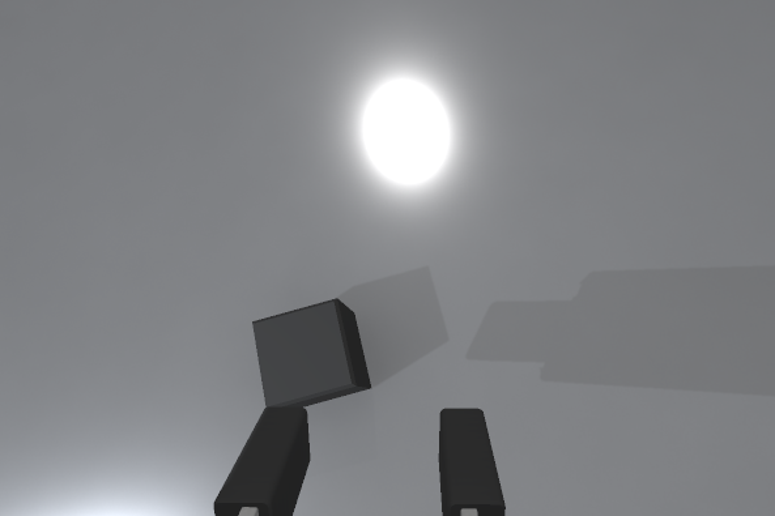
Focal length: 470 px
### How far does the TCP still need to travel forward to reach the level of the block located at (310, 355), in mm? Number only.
33

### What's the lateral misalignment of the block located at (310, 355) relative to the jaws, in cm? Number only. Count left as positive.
2

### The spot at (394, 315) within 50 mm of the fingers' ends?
No

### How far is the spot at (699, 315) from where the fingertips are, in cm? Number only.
13

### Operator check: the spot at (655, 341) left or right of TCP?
right

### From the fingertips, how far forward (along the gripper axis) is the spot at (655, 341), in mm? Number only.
53

